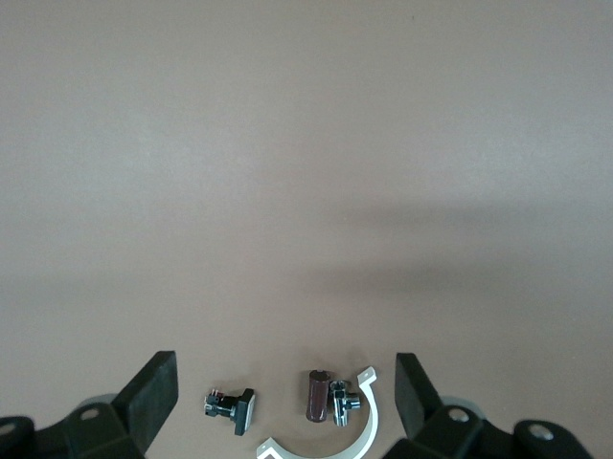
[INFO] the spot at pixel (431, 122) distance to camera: 472 millimeters
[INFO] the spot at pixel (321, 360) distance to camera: 508 millimeters
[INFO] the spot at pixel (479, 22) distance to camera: 459 millimeters
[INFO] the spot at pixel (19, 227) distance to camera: 468 millimeters
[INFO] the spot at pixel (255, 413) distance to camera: 515 millimeters
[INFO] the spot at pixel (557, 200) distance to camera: 492 millimeters
